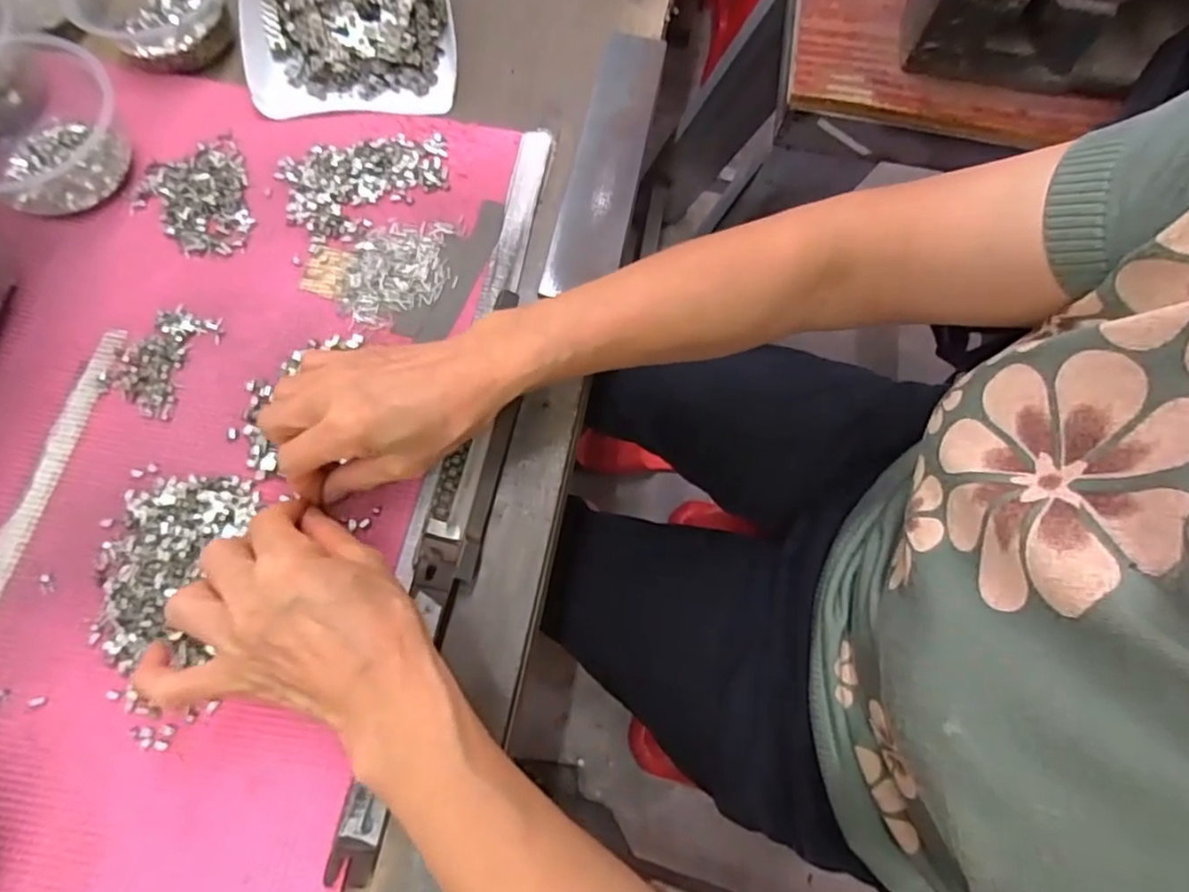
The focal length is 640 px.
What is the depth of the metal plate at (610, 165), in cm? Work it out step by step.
Edge pixels: (640, 36), (572, 288)
Physical span ≈ 19.5 cm
Apparent span = √((640 − 572)² + (288 − 36)²) = 261 px
Distance from the camera = focal length × physical span ÷ apparent span = 640 × 19.5 ÷ 261 = 47.8 cm
